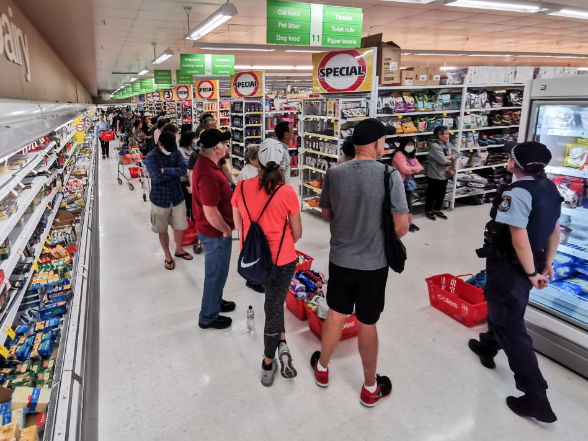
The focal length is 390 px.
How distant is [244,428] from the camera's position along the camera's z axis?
2582mm

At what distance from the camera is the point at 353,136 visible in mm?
2408

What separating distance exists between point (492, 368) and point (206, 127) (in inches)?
193

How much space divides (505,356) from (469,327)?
0.45 meters

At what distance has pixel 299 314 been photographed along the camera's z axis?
3.81m

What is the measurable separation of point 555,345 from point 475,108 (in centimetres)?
543

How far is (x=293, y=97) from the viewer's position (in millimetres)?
17921

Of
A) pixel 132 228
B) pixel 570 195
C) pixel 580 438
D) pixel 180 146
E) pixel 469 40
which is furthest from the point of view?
pixel 469 40

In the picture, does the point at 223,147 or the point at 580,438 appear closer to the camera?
the point at 580,438

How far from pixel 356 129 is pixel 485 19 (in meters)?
10.1

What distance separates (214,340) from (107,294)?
1.68 meters

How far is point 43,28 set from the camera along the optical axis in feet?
18.9

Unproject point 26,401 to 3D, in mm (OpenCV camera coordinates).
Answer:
(-1555, 1054, 2268)

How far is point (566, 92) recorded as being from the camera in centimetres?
308

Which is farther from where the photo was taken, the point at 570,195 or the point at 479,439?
the point at 570,195

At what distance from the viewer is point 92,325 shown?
3.78 meters

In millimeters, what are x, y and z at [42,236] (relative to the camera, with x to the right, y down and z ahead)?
(-2390, 147, 3701)

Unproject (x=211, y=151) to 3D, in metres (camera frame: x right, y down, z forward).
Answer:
(-0.69, -0.58, 3.25)

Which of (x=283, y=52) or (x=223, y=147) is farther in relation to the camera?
(x=283, y=52)

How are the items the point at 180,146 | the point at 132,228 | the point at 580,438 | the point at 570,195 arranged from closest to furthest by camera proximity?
1. the point at 580,438
2. the point at 570,195
3. the point at 180,146
4. the point at 132,228

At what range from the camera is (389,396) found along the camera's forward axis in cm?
284

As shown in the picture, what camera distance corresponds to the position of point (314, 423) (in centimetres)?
261

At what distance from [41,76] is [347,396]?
233 inches
